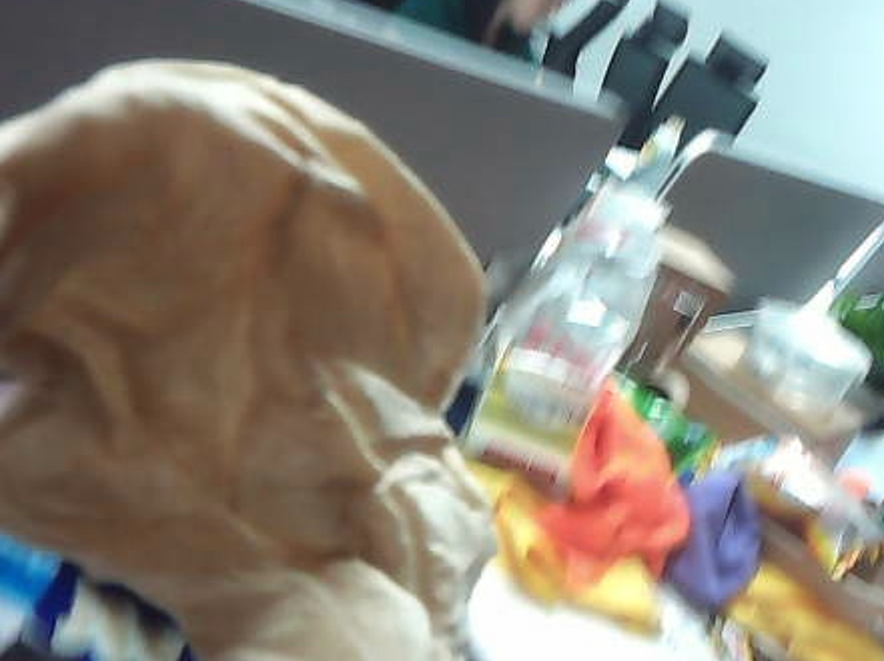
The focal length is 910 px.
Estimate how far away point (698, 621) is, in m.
0.844
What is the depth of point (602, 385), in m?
0.841
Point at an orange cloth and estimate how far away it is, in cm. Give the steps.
Position in the image: (626, 507)
Edge pixels: (584, 583), (657, 437)
Apparent span = √((657 − 584)² + (583 − 437)²) = 163 px
Physical span ≈ 15.6 cm
Distance = focal length × physical span ÷ apparent span = 910 × 15.6 ÷ 163 = 87.1 cm
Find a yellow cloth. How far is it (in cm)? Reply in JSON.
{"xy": [622, 595], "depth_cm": 79.9}
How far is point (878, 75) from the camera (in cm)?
414.2
